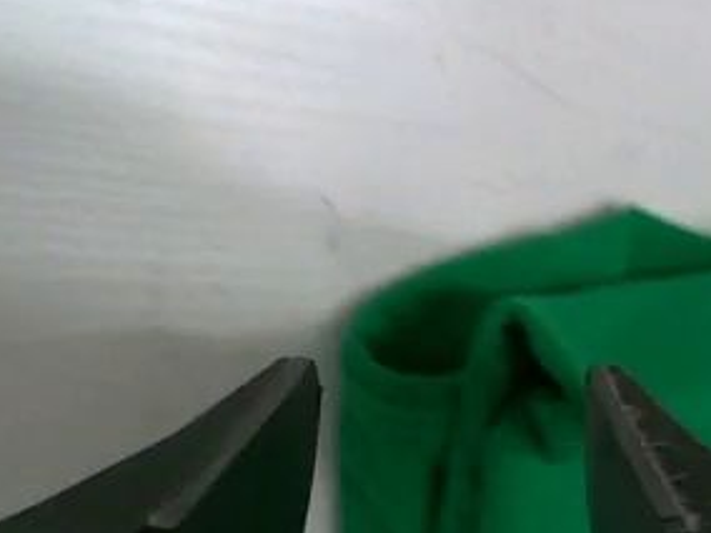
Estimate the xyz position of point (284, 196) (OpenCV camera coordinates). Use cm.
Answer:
(-1.2, -1.3, 18.2)

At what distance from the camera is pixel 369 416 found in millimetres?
193

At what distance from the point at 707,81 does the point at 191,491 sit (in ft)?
0.533

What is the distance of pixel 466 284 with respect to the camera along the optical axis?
0.656 feet

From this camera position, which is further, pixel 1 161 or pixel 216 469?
pixel 1 161

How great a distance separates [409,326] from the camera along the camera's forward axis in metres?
0.196

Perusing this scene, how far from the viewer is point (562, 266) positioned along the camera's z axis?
0.683 feet

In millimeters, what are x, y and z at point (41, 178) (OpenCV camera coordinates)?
(-50, -14, 166)

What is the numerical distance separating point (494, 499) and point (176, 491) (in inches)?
4.37

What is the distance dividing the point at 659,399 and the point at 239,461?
12.5cm

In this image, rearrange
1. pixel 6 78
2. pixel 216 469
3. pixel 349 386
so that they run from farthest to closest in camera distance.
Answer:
1. pixel 349 386
2. pixel 6 78
3. pixel 216 469

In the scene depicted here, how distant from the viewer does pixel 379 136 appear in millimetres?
186

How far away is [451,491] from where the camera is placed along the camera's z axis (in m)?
0.194

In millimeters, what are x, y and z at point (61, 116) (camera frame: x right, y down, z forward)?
(-47, -24, 165)

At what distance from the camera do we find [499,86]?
193 mm

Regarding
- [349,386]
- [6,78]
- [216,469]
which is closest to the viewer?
[216,469]

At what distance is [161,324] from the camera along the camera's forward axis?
0.179 m

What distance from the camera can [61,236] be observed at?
0.554 feet

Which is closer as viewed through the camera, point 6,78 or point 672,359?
point 6,78

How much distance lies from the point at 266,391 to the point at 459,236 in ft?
0.255

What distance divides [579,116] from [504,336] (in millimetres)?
50

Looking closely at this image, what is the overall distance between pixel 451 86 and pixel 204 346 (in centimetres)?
6.7

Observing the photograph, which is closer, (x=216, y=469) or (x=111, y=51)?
(x=216, y=469)
